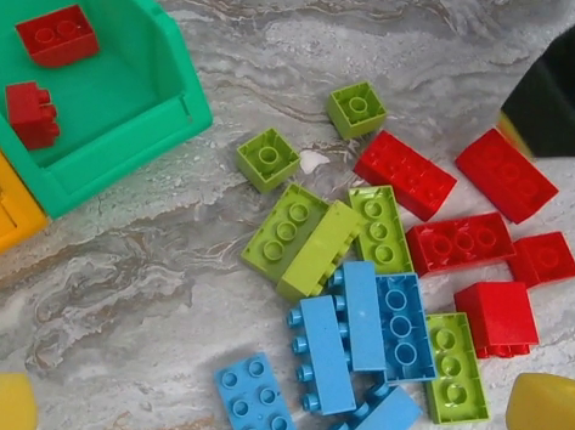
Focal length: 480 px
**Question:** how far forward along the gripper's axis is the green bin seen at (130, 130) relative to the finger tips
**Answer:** 21.7 cm.

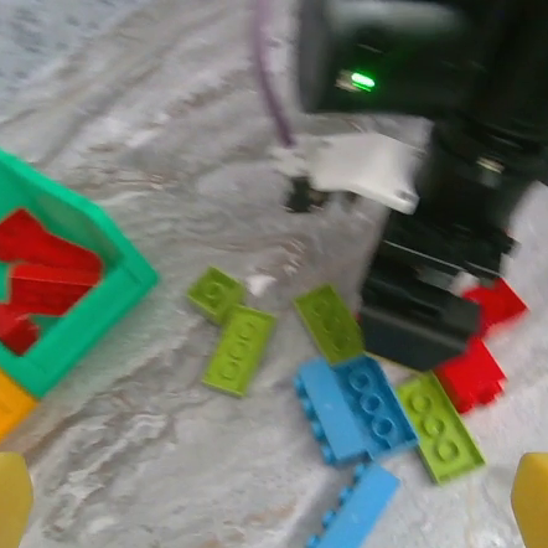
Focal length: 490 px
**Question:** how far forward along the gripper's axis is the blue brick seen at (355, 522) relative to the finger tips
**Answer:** 11.6 cm.

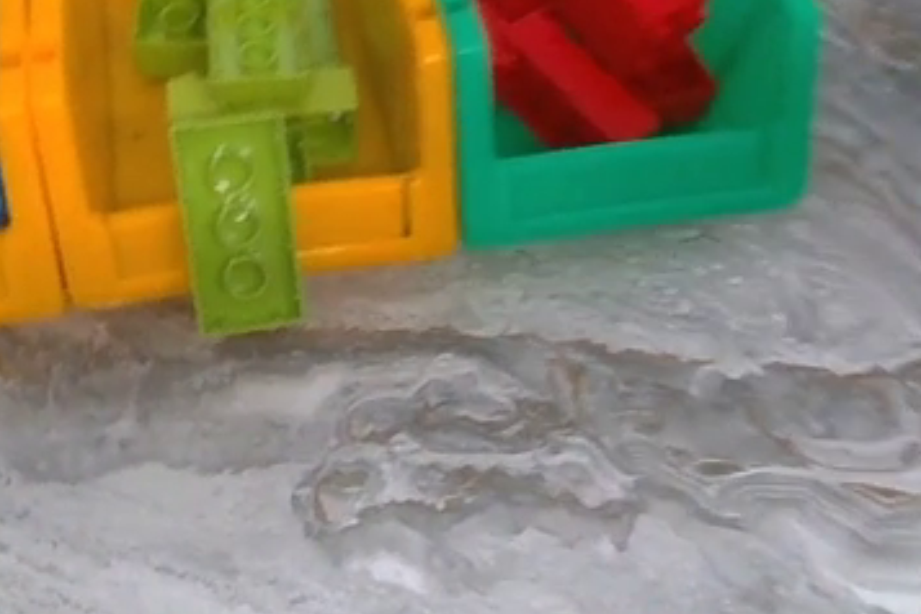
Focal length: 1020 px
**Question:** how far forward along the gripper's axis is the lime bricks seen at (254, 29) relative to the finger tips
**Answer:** 26.8 cm.

